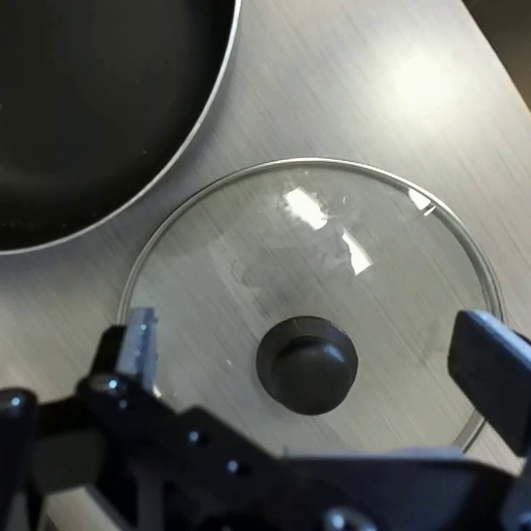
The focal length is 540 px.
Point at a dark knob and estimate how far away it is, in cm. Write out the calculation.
Position in the image: (307, 362)
Edge pixels: (266, 333), (347, 393)
Size in the image = sqrt((347 - 266)^2 + (393 - 333)^2) = 101 px
Real size: about 5.8 cm
Distance = focal length * real size / size in the image = 540 * 5.8 / 101 = 31.0 cm
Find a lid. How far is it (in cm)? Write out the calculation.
Position in the image: (311, 270)
Edge pixels: (121, 307), (499, 303)
Size in the image = sqrt((499 - 121)^2 + (307 - 303)^2) = 378 px
Real size: about 24.8 cm
Distance = focal length * real size / size in the image = 540 * 24.8 / 378 = 35.4 cm
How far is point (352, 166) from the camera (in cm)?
34.2
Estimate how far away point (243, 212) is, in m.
0.36
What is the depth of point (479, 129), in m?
0.33
